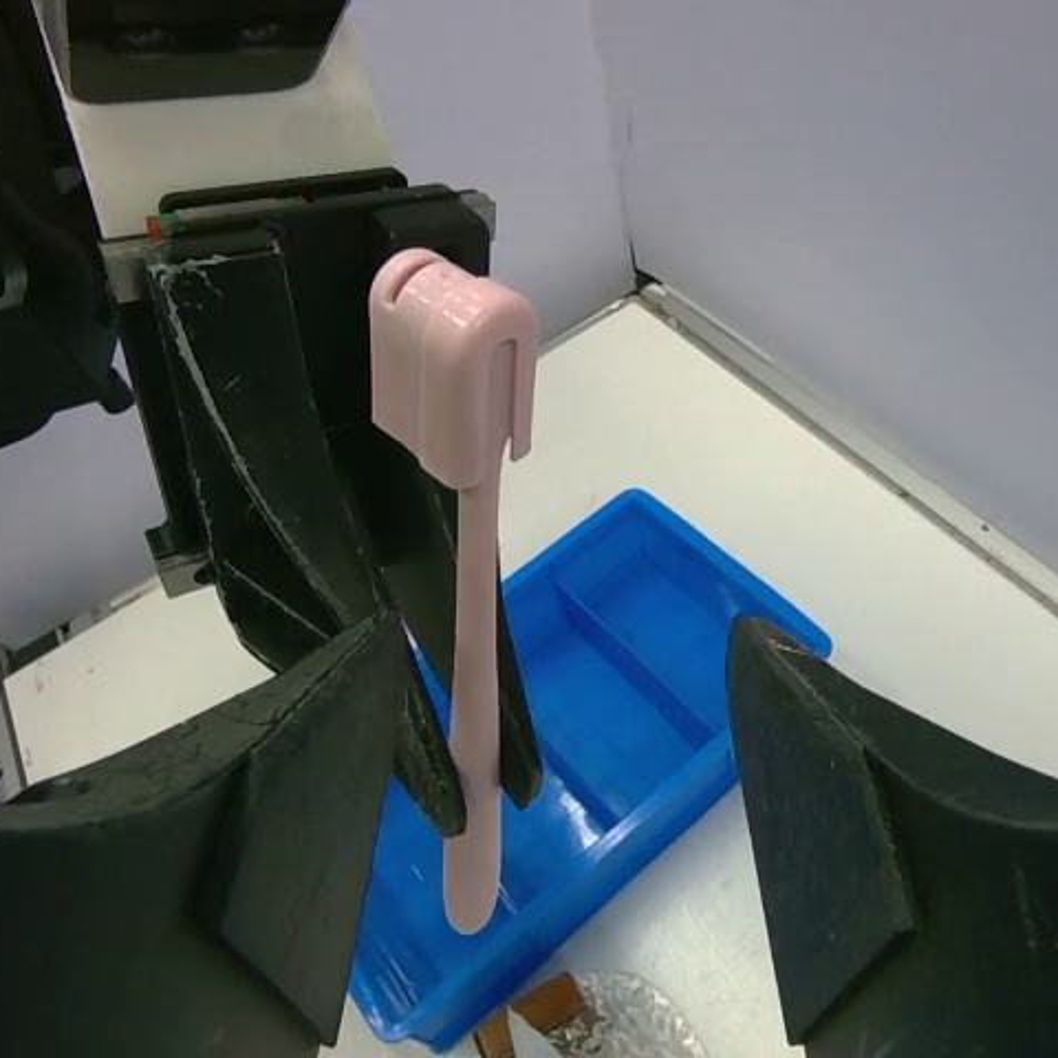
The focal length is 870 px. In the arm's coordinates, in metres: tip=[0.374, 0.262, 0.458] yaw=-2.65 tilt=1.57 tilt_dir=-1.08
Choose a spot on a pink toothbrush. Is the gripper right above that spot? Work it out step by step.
Pink toothbrush: at (455, 351)
Spot straight below the gripper: below the picture
Offset right in the picture: about -0.003 m
Offset up in the picture: about 0.007 m
Picture right, in the arm's axes = (cos(yaw), sin(yaw)) = (cos(-2.65), sin(-2.65)) = (-0.882, -0.472)
Picture up, in the arm's axes = (-sin(yaw), cos(yaw)) = (0.472, -0.882)
Move = offset right * picture right + offset up * picture up = -0.003 * (-0.882, -0.472) + 0.007 * (0.472, -0.882) = (0.006, -0.005) m
New position = tip + move = (0.374, 0.262) + (0.006, -0.005) = (0.380, 0.257) m
Length of the move = sqrt(0.006^2 + (-0.005)^2) = 0.008 m
Lined up (within 0.02 m)? 0.008 < 0.02, so yes
